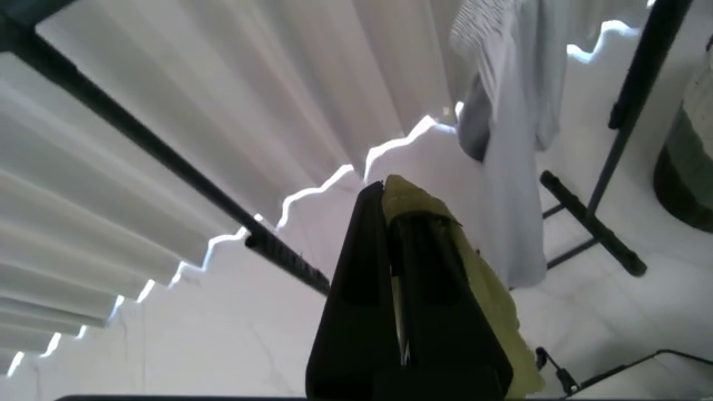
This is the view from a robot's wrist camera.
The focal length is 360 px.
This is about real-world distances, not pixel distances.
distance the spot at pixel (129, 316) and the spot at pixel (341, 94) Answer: About 1.31 m
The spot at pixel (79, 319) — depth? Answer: About 1.53 m
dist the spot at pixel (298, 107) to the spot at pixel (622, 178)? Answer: About 1.07 m
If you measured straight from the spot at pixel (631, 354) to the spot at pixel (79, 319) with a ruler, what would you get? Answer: About 1.98 m
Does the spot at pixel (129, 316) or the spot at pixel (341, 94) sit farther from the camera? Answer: The spot at pixel (129, 316)
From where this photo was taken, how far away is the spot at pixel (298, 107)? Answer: About 1.21 m
